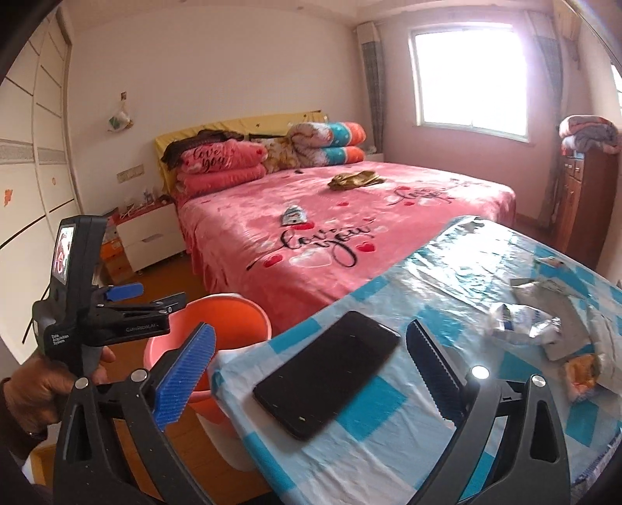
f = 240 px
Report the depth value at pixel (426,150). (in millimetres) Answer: 2510 mm
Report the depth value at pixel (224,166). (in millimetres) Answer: 1526 mm
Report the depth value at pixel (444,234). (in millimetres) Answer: 395 mm
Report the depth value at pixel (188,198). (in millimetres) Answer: 1513 mm
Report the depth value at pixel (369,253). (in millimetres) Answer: 582 mm
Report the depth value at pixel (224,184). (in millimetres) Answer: 1575 mm
